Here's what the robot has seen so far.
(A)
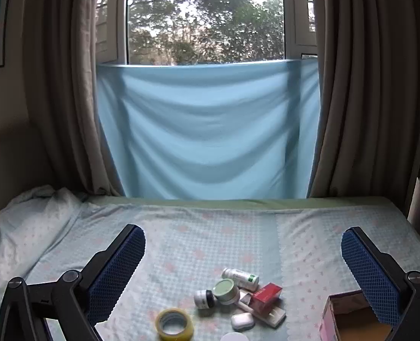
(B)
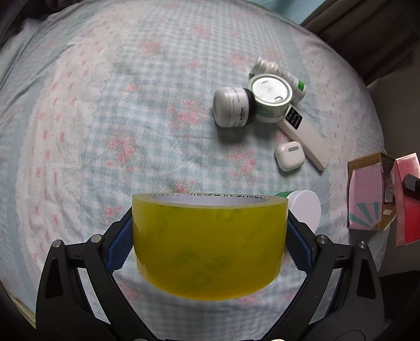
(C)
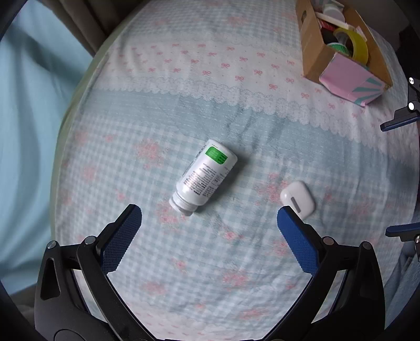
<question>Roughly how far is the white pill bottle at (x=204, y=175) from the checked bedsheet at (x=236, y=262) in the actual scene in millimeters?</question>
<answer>around 156 mm</answer>
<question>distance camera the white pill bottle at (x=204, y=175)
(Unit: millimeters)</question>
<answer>around 205 mm</answer>
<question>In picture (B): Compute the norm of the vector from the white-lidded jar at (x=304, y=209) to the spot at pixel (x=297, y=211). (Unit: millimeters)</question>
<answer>around 15 mm</answer>
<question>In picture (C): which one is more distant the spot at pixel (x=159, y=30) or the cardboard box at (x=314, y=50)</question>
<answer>the spot at pixel (x=159, y=30)</answer>
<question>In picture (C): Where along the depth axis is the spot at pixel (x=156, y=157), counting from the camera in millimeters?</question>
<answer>around 262 mm</answer>
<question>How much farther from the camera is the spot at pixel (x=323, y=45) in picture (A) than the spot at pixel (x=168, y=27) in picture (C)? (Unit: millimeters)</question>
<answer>526 mm</answer>
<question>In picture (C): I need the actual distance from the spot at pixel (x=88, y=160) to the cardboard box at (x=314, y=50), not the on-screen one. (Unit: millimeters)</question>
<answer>around 486 mm</answer>
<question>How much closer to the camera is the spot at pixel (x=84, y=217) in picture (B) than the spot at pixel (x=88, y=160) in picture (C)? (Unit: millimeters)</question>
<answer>127 mm</answer>
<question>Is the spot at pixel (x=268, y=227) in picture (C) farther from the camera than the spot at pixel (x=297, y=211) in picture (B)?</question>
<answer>yes</answer>
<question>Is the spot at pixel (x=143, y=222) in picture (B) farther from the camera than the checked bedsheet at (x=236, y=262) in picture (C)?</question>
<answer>no</answer>
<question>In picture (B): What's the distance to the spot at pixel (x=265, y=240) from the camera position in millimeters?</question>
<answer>around 68 mm</answer>
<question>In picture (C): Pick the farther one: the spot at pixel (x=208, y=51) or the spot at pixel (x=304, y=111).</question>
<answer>the spot at pixel (x=208, y=51)</answer>
